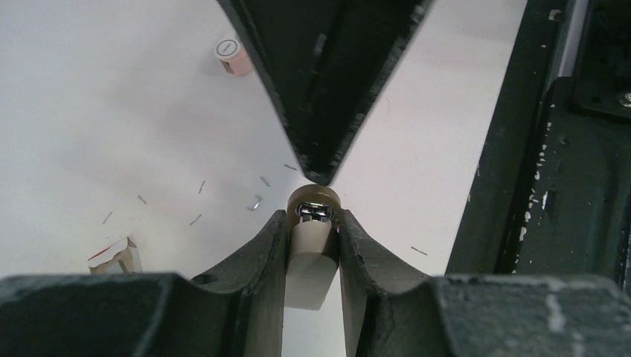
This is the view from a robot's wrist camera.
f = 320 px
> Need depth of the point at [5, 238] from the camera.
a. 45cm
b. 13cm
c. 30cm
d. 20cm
c. 30cm
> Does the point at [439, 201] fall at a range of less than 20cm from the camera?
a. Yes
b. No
b. No
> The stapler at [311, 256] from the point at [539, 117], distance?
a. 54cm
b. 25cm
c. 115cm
b. 25cm
